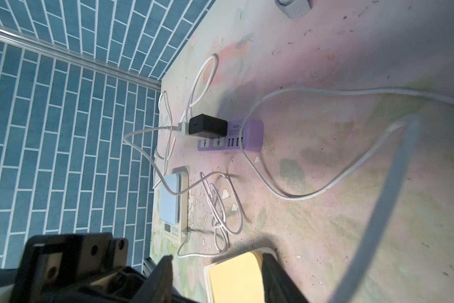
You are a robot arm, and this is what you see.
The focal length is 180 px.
* **fingers to the purple power strip forward along the tool axis:** 23 centimetres.
* **L/R of the black adapter w.r.t. gripper:** Left.
* **forward distance from the jaw tips along the approach axis to the black adapter:** 22 centimetres.
